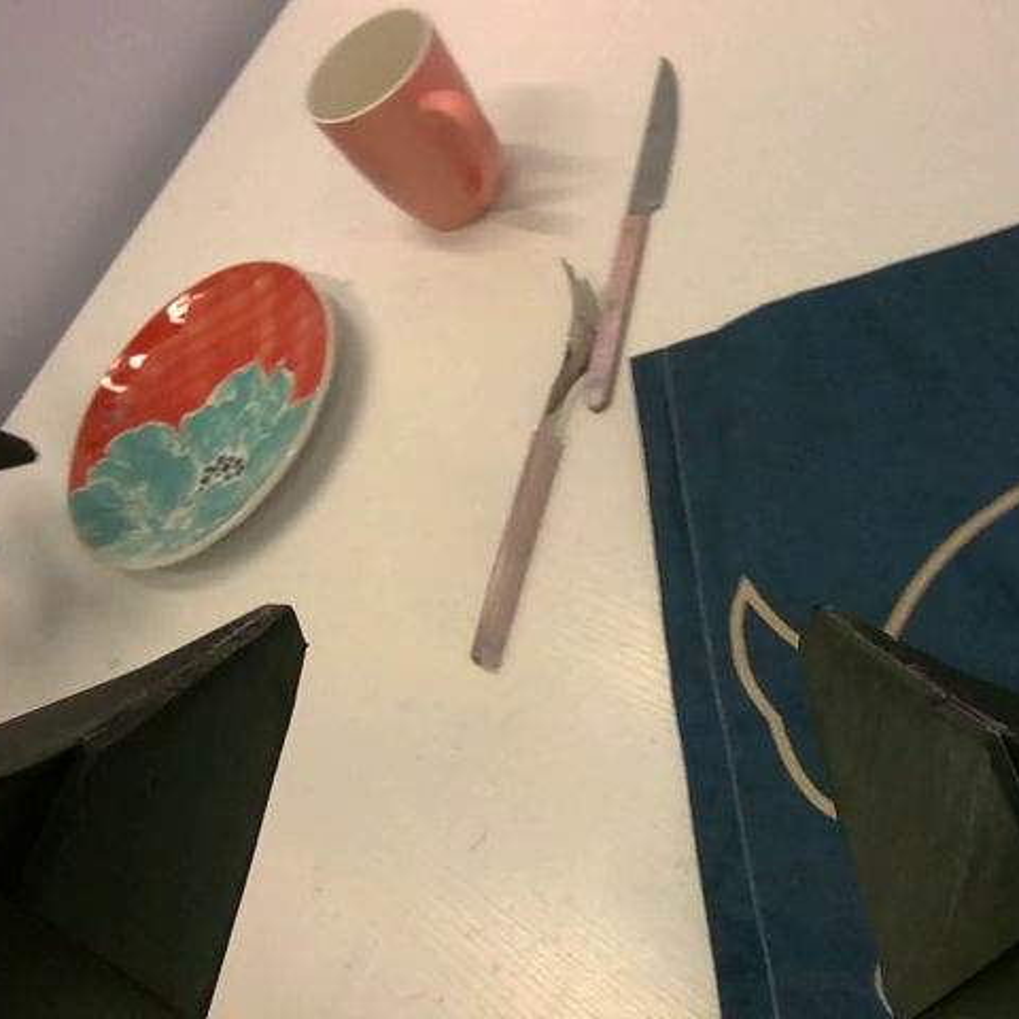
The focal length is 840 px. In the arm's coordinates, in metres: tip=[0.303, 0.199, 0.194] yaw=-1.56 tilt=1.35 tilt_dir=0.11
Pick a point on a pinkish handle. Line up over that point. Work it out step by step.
Pinkish handle: pixel (606, 355)
Where the gripper would land: (775, 781)
Offset right in the picture ~ -0.056 m
Offset up in the picture ~ 0.207 m
Picture right, in the arm's axes = (cos(yaw), sin(yaw)) = (cos(-1.56), sin(-1.56)) = (0.011, -1.000)
Picture up, in the arm's axes = (-sin(yaw), cos(yaw)) = (1.000, 0.011)
Move = offset right * picture right + offset up * picture up = -0.056 * (0.011, -1.000) + 0.207 * (1.000, 0.011) = (0.206, 0.058) m
Target = tip + move = (0.303, 0.199) + (0.206, 0.058) = (0.509, 0.257) m
Length of the move = sqrt(0.206**2 + 0.058**2) = 0.214 m
Lined up to begin with (within 0.02 m)? 0.214 >= 0.02, so no
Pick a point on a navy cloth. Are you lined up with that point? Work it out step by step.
Navy cloth: pixel (964, 446)
Where the gripper would land: (775, 781)
Offset right in the picture ~ 0.087 m
Offset up in the picture ~ 0.116 m
Picture right, in the arm's axes = (cos(yaw), sin(yaw)) = (cos(-1.56), sin(-1.56)) = (0.011, -1.000)
Picture up, in the arm's axes = (-sin(yaw), cos(yaw)) = (1.000, 0.011)
Move = offset right * picture right + offset up * picture up = 0.087 * (0.011, -1.000) + 0.116 * (1.000, 0.011) = (0.117, -0.086) m
Target = tip + move = (0.303, 0.199) + (0.117, -0.086) = (0.420, 0.113) m
Length of the move = sqrt(0.117**2 + (-0.086)**2) = 0.145 m
Lined up (within 0.02 m)? 0.145 >= 0.02, so no
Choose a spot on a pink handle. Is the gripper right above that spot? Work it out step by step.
Pink handle: pixel (470, 136)
Where the gripper would land: (775, 781)
Offset right in the picture ~ -0.108 m
Offset up in the picture ~ 0.334 m
Picture right, in the arm's axes = (cos(yaw), sin(yaw)) = (cos(-1.56), sin(-1.56)) = (0.011, -1.000)
Picture up, in the arm's axes = (-sin(yaw), cos(yaw)) = (1.000, 0.011)
Move = offset right * picture right + offset up * picture up = -0.108 * (0.011, -1.000) + 0.334 * (1.000, 0.011) = (0.333, 0.112) m
Target = tip + move = (0.303, 0.199) + (0.333, 0.112) = (0.636, 0.311) m
Length of the move = sqrt(0.333**2 + 0.112**2) = 0.351 m
Lined up (within 0.02 m)? 0.351 >= 0.02, so no
